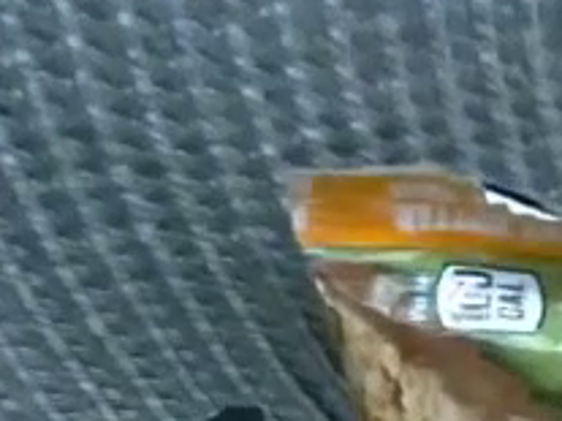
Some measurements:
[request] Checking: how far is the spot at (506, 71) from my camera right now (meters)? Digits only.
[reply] 0.111
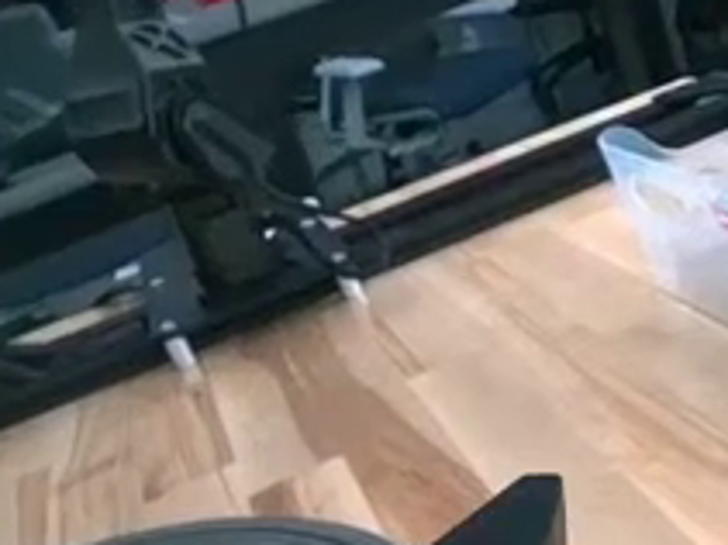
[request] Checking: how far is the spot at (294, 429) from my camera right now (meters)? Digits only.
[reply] 0.564
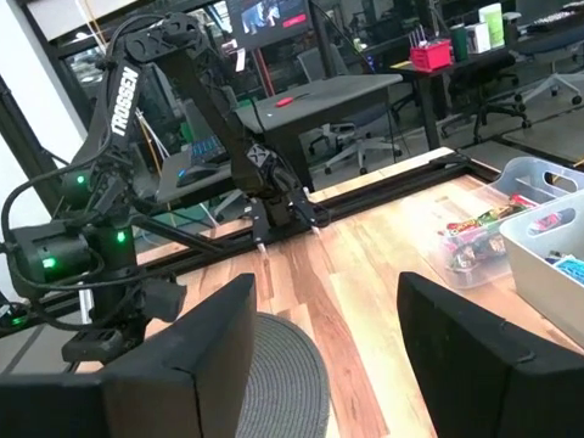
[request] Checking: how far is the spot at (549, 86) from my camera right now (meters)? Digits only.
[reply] 3.483
